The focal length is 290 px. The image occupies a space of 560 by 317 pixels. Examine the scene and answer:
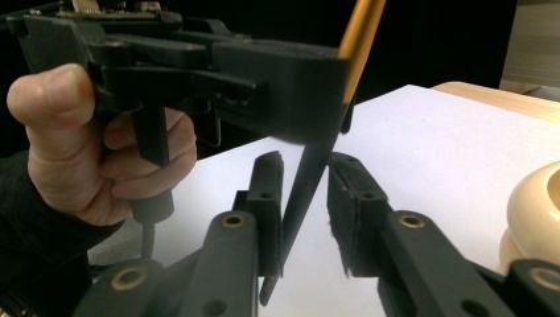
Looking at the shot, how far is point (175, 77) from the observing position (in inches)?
2.64

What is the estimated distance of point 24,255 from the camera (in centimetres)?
17.9

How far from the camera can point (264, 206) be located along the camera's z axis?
94 mm

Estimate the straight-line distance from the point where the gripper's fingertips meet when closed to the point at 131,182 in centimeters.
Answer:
7.9

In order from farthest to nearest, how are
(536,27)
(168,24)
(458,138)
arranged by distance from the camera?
(536,27) → (458,138) → (168,24)

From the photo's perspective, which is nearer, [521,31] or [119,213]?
[119,213]

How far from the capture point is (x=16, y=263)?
182mm

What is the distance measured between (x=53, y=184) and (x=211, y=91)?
96mm

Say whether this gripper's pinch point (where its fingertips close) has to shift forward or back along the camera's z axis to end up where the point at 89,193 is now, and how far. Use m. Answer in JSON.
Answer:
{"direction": "forward", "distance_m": 0.027}

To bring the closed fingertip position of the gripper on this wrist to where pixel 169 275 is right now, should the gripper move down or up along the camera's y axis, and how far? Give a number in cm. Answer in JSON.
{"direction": "down", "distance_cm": 2.5}

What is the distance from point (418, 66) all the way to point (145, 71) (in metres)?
1.08

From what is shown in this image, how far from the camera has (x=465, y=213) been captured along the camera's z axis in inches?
10.43

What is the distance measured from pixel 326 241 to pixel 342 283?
48mm

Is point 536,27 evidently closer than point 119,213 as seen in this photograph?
No

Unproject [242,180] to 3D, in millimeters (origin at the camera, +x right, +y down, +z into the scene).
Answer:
(-53, 32, 406)

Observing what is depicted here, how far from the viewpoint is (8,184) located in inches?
6.49

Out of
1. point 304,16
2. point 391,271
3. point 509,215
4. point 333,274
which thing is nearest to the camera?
point 391,271

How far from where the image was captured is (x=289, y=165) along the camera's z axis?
40.9 cm

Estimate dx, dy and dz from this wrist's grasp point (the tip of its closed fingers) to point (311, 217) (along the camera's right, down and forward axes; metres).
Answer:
(0.025, 0.057, 0.196)

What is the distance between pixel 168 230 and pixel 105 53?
1.055 feet

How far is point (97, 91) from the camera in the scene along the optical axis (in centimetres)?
7.3

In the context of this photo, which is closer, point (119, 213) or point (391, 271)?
point (391, 271)

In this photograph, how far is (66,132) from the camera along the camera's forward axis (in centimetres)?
9.1

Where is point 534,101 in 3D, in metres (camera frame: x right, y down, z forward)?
(0.396, -0.088, 0.443)

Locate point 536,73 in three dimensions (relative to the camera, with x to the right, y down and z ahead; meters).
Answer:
(1.177, -0.387, 1.305)

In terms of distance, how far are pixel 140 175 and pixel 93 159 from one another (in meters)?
0.02

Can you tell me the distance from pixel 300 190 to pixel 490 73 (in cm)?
136.1
